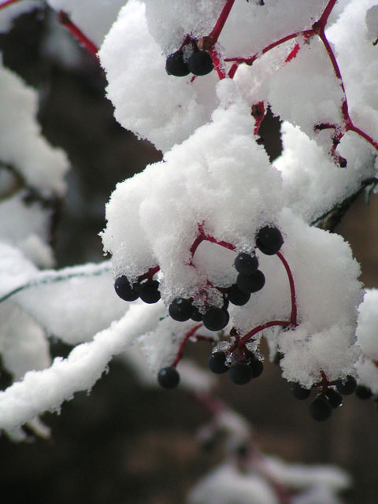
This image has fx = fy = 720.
Q: dist the thin red twig at column 77, row 33 to the berry cluster at column 236, row 290 in cm? A rough figure will do.
A: 12cm.
Q: length the berry cluster at column 236, row 290 please
(Unit: cm) A rough figure will do.
A: 3cm.
Q: What is the depth value of the thin red twig at column 77, row 33 in cm? A rough figure will do.
A: 23cm.
